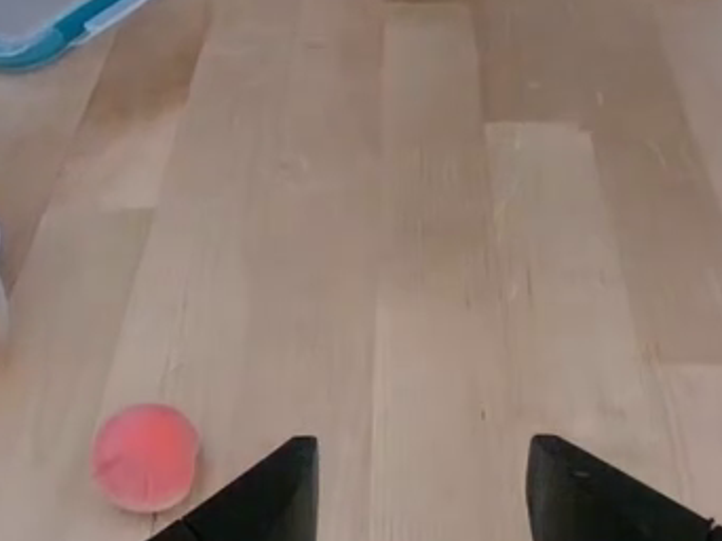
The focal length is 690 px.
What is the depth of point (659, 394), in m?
0.23
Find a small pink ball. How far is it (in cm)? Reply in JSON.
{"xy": [144, 451], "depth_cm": 20.1}
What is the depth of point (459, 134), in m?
0.31
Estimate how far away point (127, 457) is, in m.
0.20
